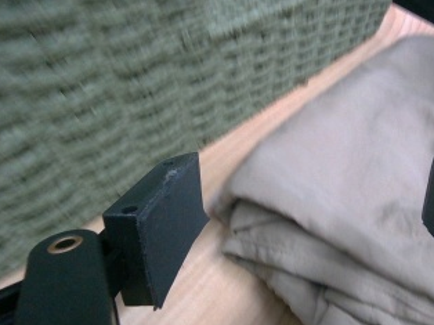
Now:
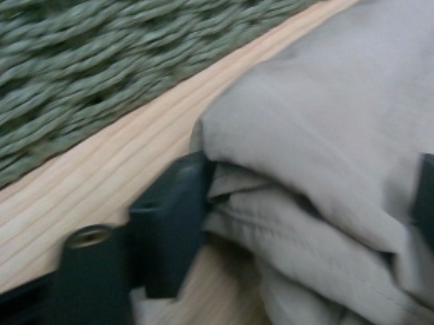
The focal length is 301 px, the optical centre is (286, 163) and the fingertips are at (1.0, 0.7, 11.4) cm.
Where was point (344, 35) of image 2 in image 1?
[317, 116]
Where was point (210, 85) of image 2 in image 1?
[229, 147]
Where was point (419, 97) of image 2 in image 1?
[366, 161]
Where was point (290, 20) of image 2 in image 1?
[281, 101]
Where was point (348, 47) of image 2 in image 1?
[323, 125]
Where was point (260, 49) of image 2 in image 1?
[262, 121]
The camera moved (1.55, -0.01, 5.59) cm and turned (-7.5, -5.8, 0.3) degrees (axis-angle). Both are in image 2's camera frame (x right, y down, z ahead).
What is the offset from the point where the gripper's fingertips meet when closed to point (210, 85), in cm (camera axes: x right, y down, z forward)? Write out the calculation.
Match in image 1: (229, 147)
Lens distortion: small
Without the rotation = (229, 147) rotated by (7.5, 5.8, -0.3) degrees = (259, 108)
Disparity in x = 259 - 210 = 49 px
Pixels from centre = 259 - 286 = -27 px
Depth = (focal length · move right - pixels from centre · move ahead) / disparity = (301 · 1.55 - (-27) · 5.59) / 49 = (466.55 - (-150.93)) / 49 = 617.48 / 49 = 12.6 cm
Right of the camera = (x - centre x) · depth / focal length = (210 - 286) · 12.6 / 301 = -3.2 cm
Down from the camera = (y - centre y) · depth / focal length = (85 - 163) · 12.6 / 301 = -3.3 cm
From the fingertips = (right, down, depth) - fingertips = (-3.2, -3.3, 12.6) - (1.0, 0.7, 11.4) = (-4.2, -4.0, 1.2) cm
Between the fingers? no
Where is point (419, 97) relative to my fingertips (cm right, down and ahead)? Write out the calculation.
Match in image 1: (366, 161)
Lens distortion: small
Without the rotation = (366, 161) rotated by (7.5, 5.8, -0.3) degrees = (401, 120)
Disparity in y = 120 - 97 = 23 px
Pixels from centre = 120 - 163 = -43 px
Depth = (focal length · move down - pixels from centre · move ahead) / disparity = (301 · (-0.01) - (-43) · 5.59) / 23 = (-3.01 - (-240.37)) / 23 = 237.36 / 23 = 10.3 cm
Right of the camera = (x - centre x) · depth / focal length = (419 - 286) · 10.3 / 301 = 4.6 cm
Down from the camera = (y - centre y) · depth / focal length = (97 - 163) · 10.3 / 301 = -2.3 cm
From the fingertips = (right, down, depth) - fingertips = (4.6, -2.3, 10.3) - (1.0, 0.7, 11.4) = (3.6, -3.0, -1.1) cm
Between the fingers? no
